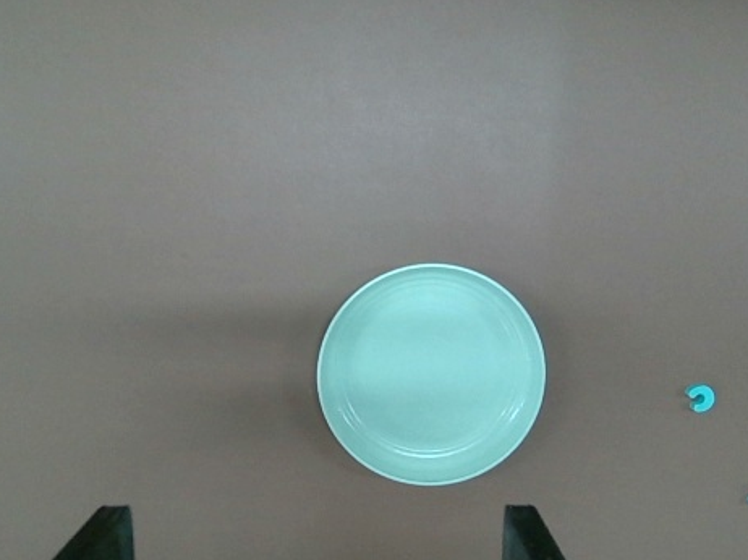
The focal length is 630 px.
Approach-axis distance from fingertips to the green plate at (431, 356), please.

Approximately 39.3 cm.

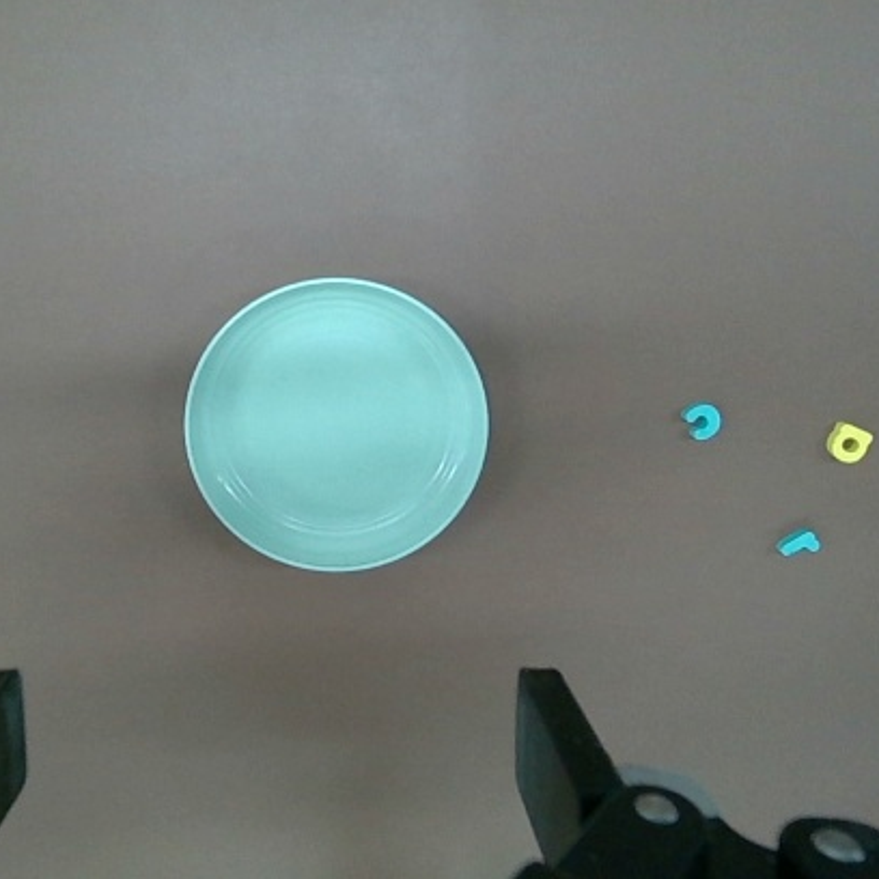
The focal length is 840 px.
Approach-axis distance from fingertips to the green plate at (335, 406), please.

Approximately 39.7 cm.

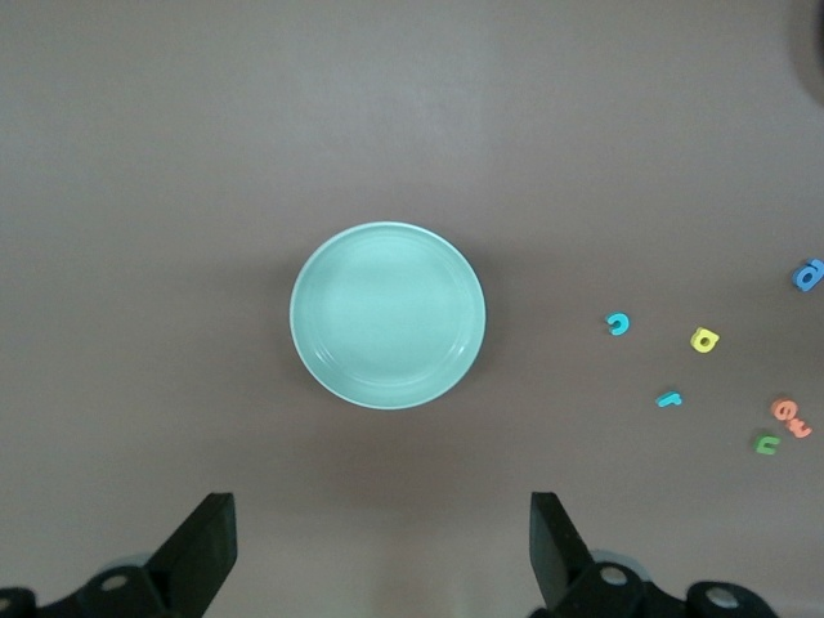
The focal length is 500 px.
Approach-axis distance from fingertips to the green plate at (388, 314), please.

Approximately 36.5 cm.

